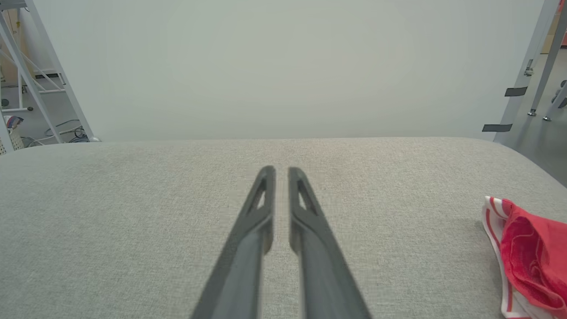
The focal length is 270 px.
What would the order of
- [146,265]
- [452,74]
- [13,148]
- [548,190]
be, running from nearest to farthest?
1. [146,265]
2. [548,190]
3. [452,74]
4. [13,148]

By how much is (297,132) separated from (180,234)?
1.566 ft

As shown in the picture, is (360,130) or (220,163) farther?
(360,130)

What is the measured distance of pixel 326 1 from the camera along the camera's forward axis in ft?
1.80

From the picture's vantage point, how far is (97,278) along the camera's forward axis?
0.889 ft

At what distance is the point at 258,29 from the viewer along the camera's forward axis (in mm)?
597

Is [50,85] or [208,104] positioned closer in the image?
[208,104]

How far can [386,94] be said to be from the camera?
2.135 feet

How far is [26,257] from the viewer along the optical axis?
295 millimetres

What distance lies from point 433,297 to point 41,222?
47.0cm

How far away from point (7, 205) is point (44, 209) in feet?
0.25

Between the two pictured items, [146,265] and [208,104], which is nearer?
[146,265]

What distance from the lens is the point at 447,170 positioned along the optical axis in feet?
1.32

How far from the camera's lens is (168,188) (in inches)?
15.10

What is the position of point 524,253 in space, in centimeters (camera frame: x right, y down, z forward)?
(21.8, 8.5, 24.6)

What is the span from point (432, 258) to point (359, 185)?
0.418 feet

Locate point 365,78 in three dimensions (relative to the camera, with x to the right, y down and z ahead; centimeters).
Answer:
(19.3, -19.2, 63.2)

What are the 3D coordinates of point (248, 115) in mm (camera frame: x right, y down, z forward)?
(-95, -121, 723)

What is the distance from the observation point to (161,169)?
43.0 cm

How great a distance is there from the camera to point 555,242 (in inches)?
8.99

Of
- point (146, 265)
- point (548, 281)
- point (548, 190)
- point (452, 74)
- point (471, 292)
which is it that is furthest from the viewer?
point (452, 74)

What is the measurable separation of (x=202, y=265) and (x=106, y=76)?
695mm

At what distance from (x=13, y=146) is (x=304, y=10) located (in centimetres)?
139.5
